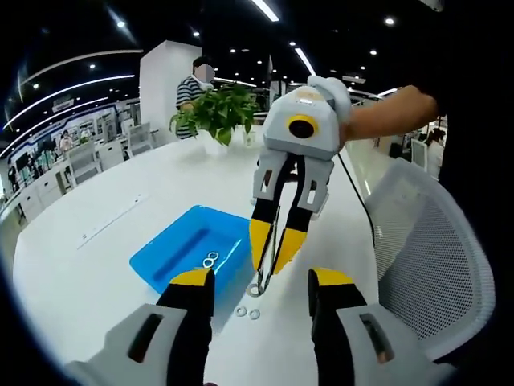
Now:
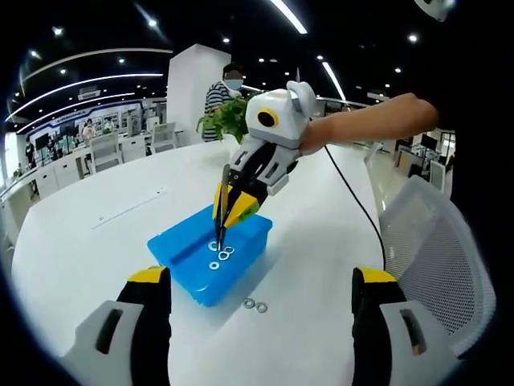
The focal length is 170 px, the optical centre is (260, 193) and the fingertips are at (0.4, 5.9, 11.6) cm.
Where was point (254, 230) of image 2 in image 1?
[236, 231]
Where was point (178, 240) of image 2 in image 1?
[162, 250]
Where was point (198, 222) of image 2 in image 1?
[179, 229]
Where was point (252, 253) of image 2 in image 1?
[237, 257]
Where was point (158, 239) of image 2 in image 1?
[140, 254]
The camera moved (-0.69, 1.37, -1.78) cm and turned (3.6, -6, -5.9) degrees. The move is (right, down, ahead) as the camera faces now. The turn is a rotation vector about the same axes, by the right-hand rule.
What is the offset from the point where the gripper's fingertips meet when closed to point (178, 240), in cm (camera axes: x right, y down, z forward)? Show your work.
Match in image 1: (162, 250)
Lens distortion: too large to triangulate
Depth by eye ≈ 24.7 cm
Right of the camera ≈ -13.4 cm
Down from the camera ≈ 7.5 cm
Offset = (right, down, depth) − fingertips = (-13.4, 7.5, 24.7) − (0.4, 5.9, 11.6) = (-13.8, 1.6, 13.1) cm
Would closing now pinch that exact spot? no
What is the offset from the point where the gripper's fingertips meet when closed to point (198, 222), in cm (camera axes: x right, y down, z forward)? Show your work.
Match in image 1: (179, 229)
Lens distortion: small
Without the rotation = (179, 229) rotated by (-3.6, 6, 5.9) degrees = (195, 231)
Disparity in y = 231 − 222 = 9 px, too small to triangulate
Depth by eye ≈ 28.3 cm
Right of the camera ≈ -10.9 cm
Down from the camera ≈ 5.0 cm
Offset = (right, down, depth) − fingertips = (-10.9, 5.0, 28.3) − (0.4, 5.9, 11.6) = (-11.3, -0.9, 16.7) cm
Would closing now pinch that exact spot? no
